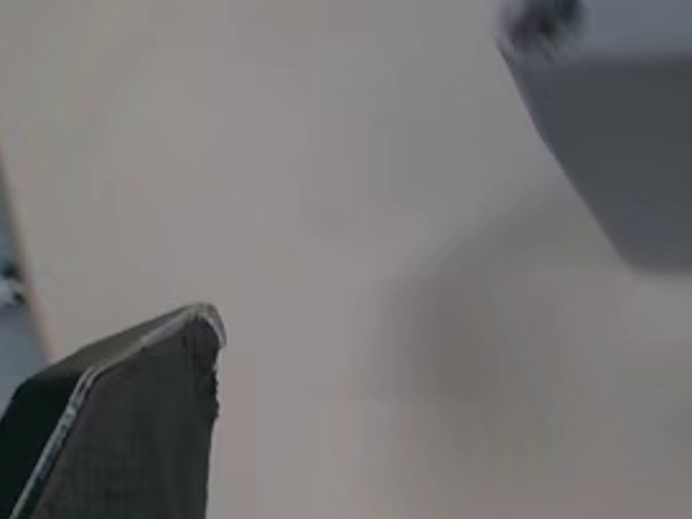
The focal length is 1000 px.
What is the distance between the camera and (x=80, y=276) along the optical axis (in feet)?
0.581

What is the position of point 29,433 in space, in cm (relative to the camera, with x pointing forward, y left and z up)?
(7.5, 2.3, -1.2)

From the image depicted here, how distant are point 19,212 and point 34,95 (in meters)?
0.027

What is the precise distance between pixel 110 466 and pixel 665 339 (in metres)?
0.078

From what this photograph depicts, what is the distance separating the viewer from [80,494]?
2.94 inches

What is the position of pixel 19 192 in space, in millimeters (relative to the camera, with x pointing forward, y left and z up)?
(192, 60, 13)

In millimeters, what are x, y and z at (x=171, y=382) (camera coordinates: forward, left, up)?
(95, 16, -11)

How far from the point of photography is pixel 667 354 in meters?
0.127

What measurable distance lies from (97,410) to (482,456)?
0.218 ft

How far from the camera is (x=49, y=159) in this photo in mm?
193

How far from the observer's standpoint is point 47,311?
0.579 feet

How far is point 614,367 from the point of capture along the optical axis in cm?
13.0

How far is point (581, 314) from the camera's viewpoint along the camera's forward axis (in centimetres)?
13.5

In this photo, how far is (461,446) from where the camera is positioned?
134 mm

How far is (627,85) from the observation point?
8.6cm
